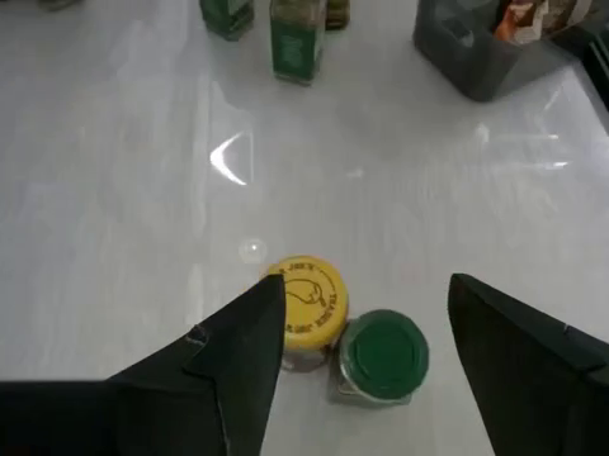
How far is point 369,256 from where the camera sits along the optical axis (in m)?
0.340

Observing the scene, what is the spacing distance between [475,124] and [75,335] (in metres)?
0.395

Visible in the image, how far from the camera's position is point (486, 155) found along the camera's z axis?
389mm

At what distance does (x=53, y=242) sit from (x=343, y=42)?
342 mm

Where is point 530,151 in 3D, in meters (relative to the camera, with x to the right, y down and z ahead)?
(0.225, -0.076, 0.392)

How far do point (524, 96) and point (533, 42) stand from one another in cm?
6.9

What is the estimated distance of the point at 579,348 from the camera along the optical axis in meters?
0.064

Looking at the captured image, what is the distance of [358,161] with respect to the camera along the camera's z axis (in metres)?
0.381

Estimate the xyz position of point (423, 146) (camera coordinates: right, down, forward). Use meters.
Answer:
(0.115, -0.079, 0.392)

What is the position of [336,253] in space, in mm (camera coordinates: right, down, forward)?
(27, 21, 340)

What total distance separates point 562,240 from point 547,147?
10.3 cm

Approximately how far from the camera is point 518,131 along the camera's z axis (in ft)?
1.323

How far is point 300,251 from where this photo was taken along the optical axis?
34.0 cm

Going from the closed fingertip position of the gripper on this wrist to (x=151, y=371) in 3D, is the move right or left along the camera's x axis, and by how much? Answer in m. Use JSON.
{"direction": "left", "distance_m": 0.041}

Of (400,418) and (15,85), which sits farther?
(15,85)

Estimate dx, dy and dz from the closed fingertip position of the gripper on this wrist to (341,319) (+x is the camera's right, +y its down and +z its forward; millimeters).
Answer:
(0, 30, 106)

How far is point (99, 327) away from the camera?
1.023 feet

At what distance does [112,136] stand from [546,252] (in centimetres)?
40.1

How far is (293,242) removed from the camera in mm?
344

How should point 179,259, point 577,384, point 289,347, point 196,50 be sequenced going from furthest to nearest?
point 196,50, point 179,259, point 289,347, point 577,384

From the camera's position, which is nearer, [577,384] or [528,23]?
[577,384]

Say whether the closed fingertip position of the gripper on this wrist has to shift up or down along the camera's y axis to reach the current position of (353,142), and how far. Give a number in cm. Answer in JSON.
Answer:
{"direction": "up", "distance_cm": 9.9}

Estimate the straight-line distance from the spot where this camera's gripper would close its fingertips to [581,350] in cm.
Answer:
5.2

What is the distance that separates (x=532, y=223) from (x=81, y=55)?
46.7 centimetres

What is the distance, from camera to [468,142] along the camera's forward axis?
1.295 feet

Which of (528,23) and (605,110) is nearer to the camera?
(528,23)

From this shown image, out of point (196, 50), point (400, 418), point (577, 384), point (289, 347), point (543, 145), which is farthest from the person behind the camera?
point (196, 50)
